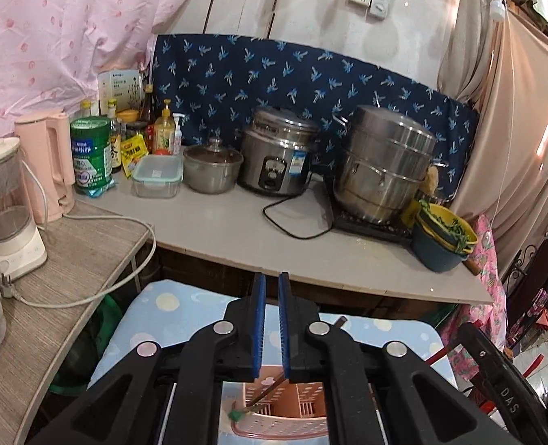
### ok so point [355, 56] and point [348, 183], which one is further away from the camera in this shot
point [355, 56]

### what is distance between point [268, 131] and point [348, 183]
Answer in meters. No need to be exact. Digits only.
0.28

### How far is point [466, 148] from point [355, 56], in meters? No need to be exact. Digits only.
0.63

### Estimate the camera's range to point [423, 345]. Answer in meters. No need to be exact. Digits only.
0.45

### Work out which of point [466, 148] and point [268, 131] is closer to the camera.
point [268, 131]

